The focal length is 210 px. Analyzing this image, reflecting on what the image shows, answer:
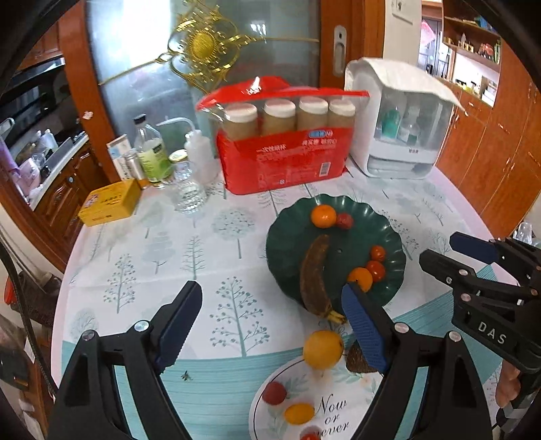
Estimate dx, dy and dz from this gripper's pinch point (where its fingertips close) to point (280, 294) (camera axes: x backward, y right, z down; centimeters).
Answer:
(-17.5, 1.8, 6.4)

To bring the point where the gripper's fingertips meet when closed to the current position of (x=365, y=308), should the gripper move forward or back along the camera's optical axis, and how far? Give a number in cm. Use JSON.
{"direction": "back", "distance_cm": 4.5}

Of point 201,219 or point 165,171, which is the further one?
point 165,171

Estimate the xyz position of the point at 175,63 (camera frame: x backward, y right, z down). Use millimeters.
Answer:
(-358, -235, -415)

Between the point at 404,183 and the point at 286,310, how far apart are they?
1.485ft

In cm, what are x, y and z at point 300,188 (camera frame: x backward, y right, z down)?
(-45.7, 7.1, -9.1)

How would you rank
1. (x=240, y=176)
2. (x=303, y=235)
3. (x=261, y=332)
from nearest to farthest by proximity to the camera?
(x=261, y=332) < (x=303, y=235) < (x=240, y=176)

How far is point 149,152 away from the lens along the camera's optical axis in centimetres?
40.8

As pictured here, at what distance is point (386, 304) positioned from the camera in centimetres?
27.8

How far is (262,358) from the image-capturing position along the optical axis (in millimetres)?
244

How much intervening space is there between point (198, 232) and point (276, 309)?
21.0 cm

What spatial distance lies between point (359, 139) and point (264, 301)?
1.372 ft

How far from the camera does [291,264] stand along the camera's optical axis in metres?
0.33

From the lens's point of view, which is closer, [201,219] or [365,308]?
[365,308]

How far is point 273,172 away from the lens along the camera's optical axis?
1.340 feet

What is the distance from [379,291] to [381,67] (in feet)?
1.39

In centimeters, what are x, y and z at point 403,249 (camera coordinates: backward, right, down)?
(-34.0, 25.8, 3.8)

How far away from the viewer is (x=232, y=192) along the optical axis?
447 millimetres

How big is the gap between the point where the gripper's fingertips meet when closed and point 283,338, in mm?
177

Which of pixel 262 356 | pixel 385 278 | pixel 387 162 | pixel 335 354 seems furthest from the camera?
pixel 387 162

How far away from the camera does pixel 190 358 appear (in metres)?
0.24

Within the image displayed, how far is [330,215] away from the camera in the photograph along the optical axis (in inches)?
13.93

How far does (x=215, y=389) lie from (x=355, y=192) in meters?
0.47

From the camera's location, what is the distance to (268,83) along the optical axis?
0.30 meters

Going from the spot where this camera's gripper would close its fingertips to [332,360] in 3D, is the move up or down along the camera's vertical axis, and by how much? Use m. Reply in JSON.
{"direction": "down", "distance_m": 0.122}

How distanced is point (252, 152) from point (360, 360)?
14.26 inches

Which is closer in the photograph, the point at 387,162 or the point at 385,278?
the point at 385,278
